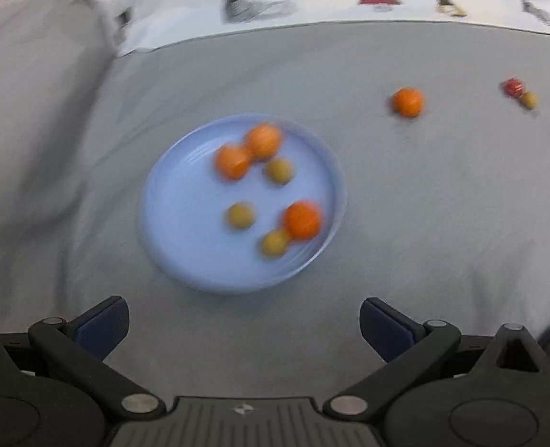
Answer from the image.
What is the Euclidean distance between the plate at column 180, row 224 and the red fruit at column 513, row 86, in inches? 19.4
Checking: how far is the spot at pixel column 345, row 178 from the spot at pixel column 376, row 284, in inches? 4.7
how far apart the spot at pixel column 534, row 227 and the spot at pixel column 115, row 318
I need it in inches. 16.2
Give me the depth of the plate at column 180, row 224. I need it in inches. 13.8
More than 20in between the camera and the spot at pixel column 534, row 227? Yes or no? no
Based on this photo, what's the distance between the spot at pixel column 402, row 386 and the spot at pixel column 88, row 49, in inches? 19.2
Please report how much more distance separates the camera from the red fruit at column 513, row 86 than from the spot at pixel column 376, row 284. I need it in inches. 3.4
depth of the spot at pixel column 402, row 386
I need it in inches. 2.7
